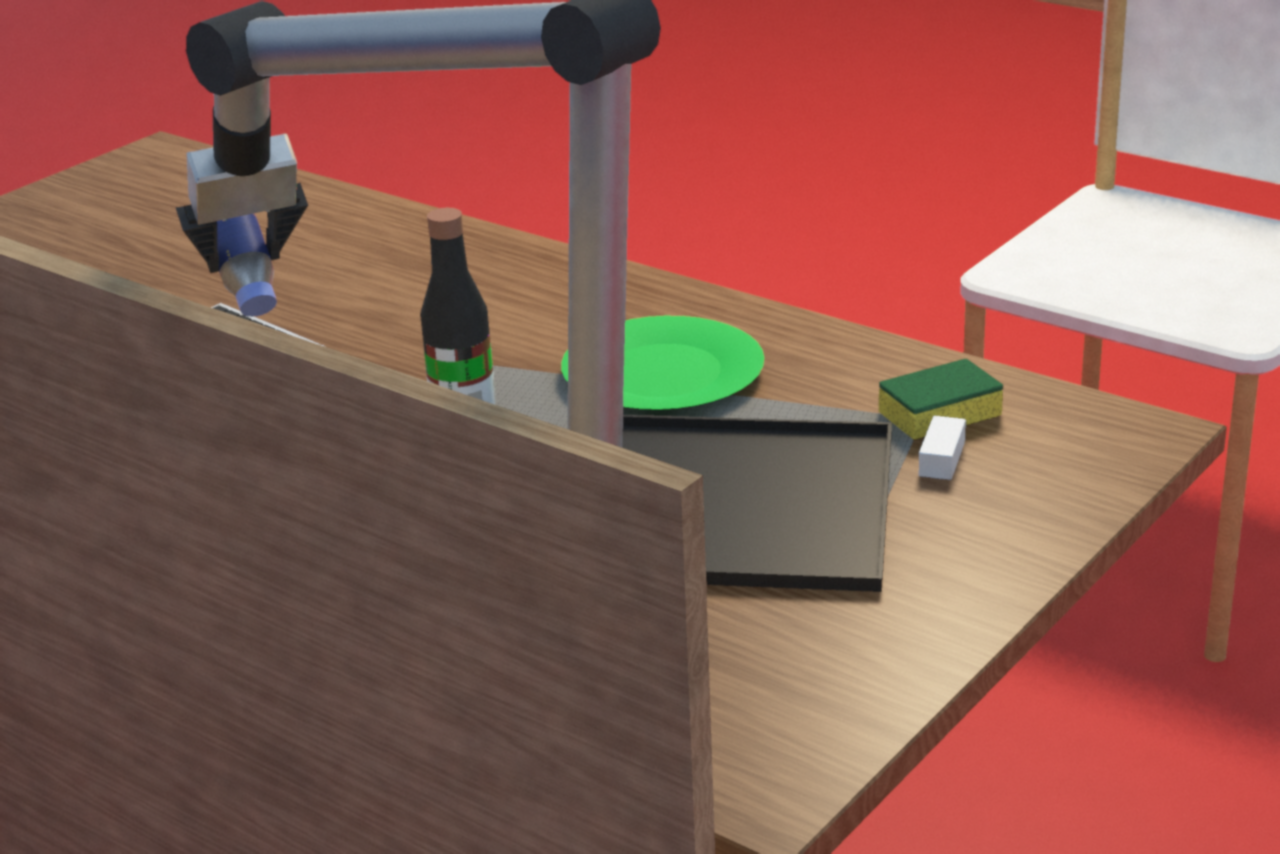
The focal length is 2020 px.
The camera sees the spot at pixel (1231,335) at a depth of 2.5 m.
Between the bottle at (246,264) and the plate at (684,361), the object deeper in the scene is the plate.
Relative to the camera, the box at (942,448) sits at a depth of 1.8 m.
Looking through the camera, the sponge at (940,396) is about 1.8 m away.
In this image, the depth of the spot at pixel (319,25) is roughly 1.4 m.
